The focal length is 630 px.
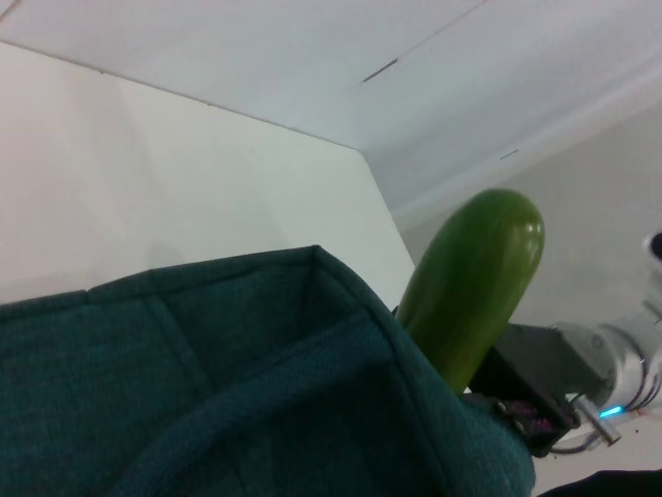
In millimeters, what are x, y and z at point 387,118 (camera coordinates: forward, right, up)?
(821, 81, 173)

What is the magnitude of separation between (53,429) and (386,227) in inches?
24.63

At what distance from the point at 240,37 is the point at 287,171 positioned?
197 mm

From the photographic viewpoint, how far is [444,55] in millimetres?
693

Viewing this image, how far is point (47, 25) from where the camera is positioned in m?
0.406

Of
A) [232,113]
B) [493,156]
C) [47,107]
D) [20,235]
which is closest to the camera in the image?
[20,235]

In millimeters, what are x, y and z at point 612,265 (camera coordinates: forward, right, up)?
(1537, 696, -34)

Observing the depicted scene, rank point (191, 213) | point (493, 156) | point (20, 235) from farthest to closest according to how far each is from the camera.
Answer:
1. point (493, 156)
2. point (191, 213)
3. point (20, 235)

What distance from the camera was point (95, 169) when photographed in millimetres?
428

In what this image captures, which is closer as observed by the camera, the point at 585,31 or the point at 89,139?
the point at 89,139

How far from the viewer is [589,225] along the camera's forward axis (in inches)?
60.26

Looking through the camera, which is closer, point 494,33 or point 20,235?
point 20,235

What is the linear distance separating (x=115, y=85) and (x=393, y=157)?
59.1 cm

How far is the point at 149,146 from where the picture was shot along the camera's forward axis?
48.9cm

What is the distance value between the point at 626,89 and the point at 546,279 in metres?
0.563

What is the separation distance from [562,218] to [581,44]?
0.779 m

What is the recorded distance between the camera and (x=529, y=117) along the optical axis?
108.7 centimetres

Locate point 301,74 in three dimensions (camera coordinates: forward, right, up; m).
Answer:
(0.605, -0.022, 0.170)

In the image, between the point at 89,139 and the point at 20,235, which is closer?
the point at 20,235

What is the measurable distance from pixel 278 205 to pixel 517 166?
38.17 inches

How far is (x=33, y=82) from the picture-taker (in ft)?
1.356

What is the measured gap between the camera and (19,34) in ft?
1.326

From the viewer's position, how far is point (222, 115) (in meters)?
0.609
